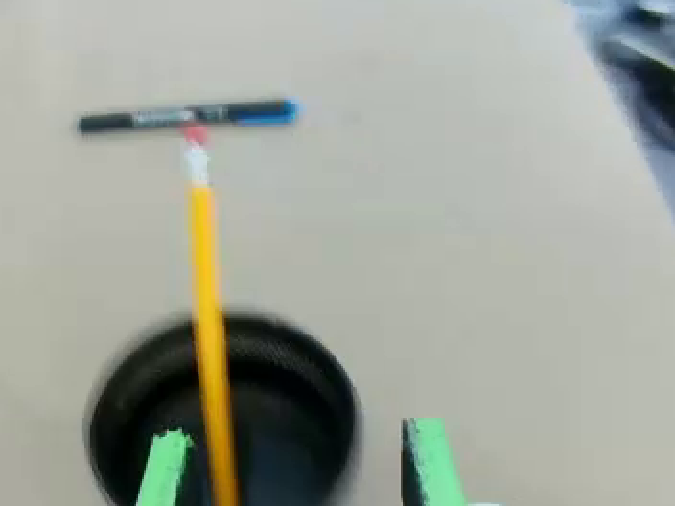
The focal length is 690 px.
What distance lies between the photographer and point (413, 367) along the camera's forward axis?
323 mm

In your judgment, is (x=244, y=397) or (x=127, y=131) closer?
(x=244, y=397)

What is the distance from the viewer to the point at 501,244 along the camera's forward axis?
37.0 cm

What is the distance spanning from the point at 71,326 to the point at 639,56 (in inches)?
79.03

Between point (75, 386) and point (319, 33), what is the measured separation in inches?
11.45

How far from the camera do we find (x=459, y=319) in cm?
34.0

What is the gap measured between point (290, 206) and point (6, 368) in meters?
0.17

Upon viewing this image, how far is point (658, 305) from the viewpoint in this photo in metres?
0.35

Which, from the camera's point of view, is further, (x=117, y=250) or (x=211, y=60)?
(x=211, y=60)

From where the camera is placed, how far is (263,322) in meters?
0.22

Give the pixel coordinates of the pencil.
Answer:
(209, 334)

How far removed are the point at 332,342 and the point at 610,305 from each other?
152 millimetres

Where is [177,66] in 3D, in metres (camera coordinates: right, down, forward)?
(-0.103, -0.124, 0.437)

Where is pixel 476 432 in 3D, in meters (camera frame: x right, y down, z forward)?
(0.064, 0.081, 0.305)

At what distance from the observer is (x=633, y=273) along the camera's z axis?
36.7 cm

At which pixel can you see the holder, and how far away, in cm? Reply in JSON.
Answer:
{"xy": [311, 413], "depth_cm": 22.4}

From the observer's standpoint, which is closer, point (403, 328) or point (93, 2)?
point (403, 328)

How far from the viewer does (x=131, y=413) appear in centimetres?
21.3

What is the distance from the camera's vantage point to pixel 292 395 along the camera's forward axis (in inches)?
8.94
